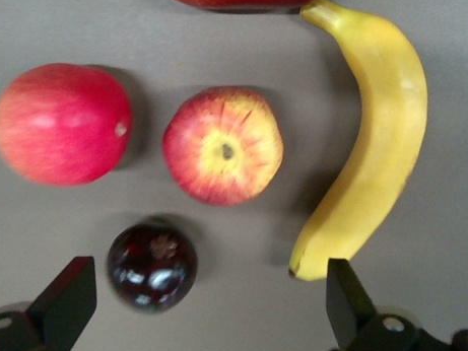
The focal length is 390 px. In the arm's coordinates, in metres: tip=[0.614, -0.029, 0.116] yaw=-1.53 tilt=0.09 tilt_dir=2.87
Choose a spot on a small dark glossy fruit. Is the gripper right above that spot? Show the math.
Small dark glossy fruit: at (152, 266)
Spot straight below the gripper: (226, 186)
Error right in the picture: about -0.045 m
Error up in the picture: about -0.036 m
Picture right, in the arm's axes = (cos(yaw), sin(yaw)) = (cos(-1.53), sin(-1.53)) = (0.041, -0.999)
Picture up, in the arm's axes = (-sin(yaw), cos(yaw)) = (0.999, 0.041)
Move = error right * picture right + error up * picture up = -0.045 * (0.041, -0.999) + (-0.036) * (0.999, 0.041) = (-0.038, 0.043) m
Target = tip + move = (0.614, -0.029) + (-0.038, 0.043) = (0.576, 0.014) m
Distance to move = sqrt((-0.038)^2 + 0.043^2) = 0.057 m
Lined up (within 0.02 m)? 0.057 >= 0.02, so no
